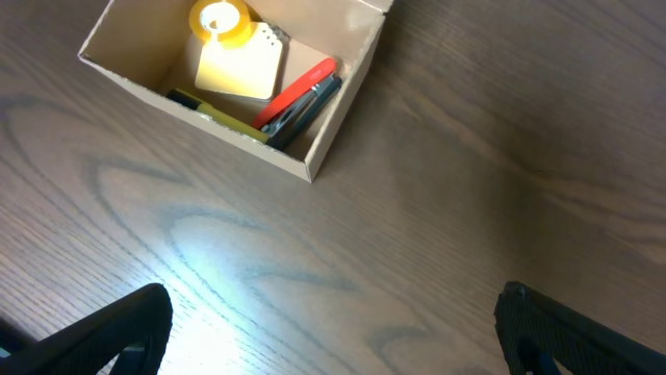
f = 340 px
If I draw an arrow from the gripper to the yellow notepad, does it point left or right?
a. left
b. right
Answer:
a. left
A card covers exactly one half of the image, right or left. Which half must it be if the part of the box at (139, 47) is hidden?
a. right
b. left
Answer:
b. left
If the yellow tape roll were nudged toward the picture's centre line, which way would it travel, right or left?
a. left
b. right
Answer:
b. right
